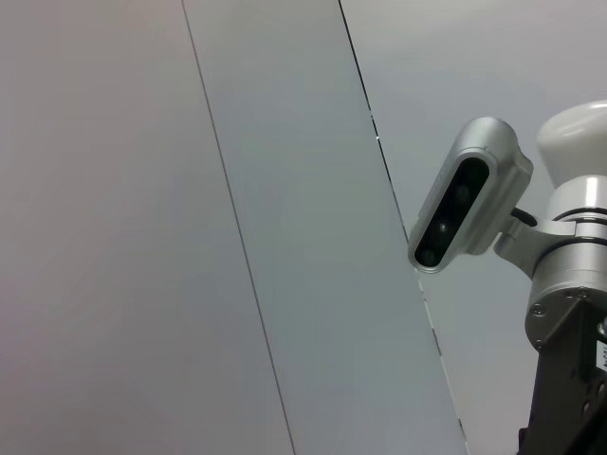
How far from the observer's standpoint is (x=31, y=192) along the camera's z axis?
0.42 meters

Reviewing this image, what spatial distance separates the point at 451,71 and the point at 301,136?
273 millimetres

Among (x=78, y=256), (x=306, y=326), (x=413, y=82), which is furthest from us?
(x=413, y=82)

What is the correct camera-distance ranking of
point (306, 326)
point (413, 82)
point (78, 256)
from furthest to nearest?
point (413, 82) > point (306, 326) > point (78, 256)

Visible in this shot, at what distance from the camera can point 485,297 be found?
90.7cm

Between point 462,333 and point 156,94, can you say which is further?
point 462,333

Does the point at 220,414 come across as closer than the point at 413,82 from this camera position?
Yes

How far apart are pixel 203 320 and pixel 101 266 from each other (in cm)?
11.0

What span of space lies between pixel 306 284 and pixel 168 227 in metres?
0.21

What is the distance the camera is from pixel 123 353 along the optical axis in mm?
443

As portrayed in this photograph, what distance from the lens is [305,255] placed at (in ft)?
2.27

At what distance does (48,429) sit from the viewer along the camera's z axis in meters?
0.38

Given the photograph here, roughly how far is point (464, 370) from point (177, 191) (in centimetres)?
59.4

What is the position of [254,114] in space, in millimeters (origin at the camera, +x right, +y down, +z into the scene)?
(-51, -138, 688)

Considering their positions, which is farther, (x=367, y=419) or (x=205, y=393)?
(x=367, y=419)

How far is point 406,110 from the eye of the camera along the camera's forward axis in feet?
2.98

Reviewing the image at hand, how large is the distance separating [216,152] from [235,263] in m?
0.12

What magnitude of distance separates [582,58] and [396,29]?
0.27 metres

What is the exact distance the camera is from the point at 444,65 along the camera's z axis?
0.87 meters

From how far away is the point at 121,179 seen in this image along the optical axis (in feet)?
1.62

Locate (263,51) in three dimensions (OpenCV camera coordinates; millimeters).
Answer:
(-43, -228, 741)

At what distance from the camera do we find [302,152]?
748 millimetres

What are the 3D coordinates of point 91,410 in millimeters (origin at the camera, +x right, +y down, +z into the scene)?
(-144, 127, 408)
